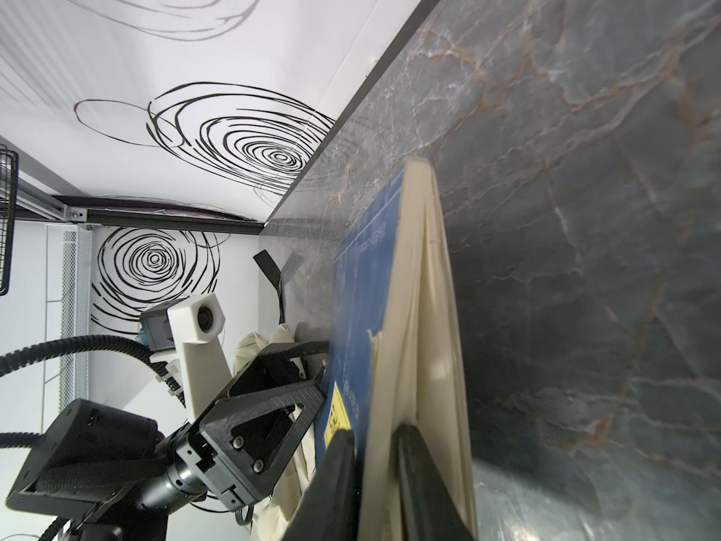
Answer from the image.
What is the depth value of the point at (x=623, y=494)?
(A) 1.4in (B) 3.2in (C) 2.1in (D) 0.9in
(B) 3.2in
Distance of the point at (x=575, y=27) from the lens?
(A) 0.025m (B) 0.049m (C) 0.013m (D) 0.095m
(D) 0.095m
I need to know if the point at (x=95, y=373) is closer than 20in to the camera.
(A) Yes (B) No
(B) No
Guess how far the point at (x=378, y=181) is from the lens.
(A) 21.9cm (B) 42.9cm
(A) 21.9cm
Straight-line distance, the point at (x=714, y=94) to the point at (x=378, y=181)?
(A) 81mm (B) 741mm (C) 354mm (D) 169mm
(D) 169mm
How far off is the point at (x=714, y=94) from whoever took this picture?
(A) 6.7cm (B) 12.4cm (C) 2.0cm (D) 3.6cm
(A) 6.7cm
